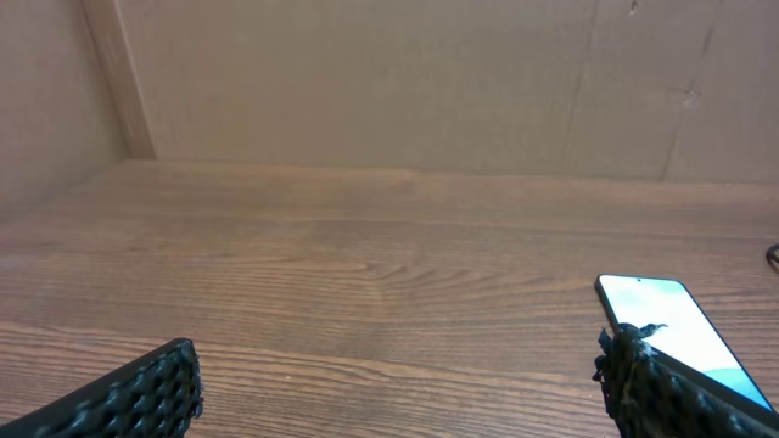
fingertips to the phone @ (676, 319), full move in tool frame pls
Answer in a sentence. Go 23.3 cm right, 14.1 cm down and 18.1 cm forward.
